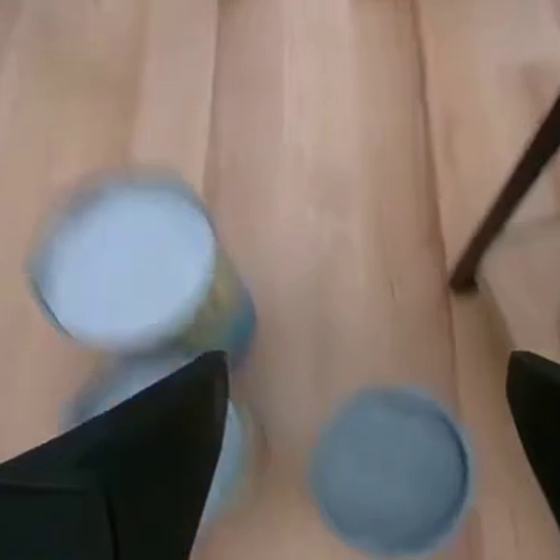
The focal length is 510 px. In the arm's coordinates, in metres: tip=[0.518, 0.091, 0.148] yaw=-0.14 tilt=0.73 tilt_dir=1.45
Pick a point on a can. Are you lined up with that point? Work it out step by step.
Can: at (139, 288)
Going straight down, the gripper lands at: (356, 421)
Error right in the picture ~ -0.080 m
Error up in the picture ~ 0.042 m
Picture right, in the arm's axes = (cos(yaw), sin(yaw)) = (cos(-0.14), sin(-0.14)) = (0.990, -0.140)
Picture up, in the arm's axes = (-sin(yaw), cos(yaw)) = (0.140, 0.990)
Move = error right * picture right + error up * picture up = -0.080 * (0.990, -0.140) + 0.042 * (0.140, 0.990) = (-0.073, 0.053) m
Goal = tip + move = (0.518, 0.091) + (-0.073, 0.053) = (0.445, 0.144) m
Length of the move = sqrt((-0.073)**2 + 0.053**2) = 0.090 m
Lined up (within 0.02 m)? 0.090 >= 0.02, so no
